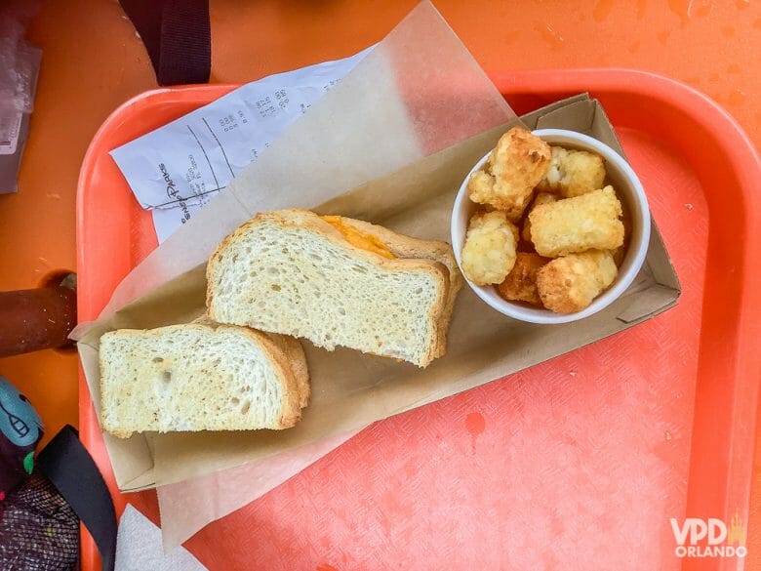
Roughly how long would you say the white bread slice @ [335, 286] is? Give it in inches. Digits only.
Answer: 4.8
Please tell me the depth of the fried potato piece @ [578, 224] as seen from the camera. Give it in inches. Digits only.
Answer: 16.5
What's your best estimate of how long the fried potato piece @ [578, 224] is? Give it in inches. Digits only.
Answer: 1.6
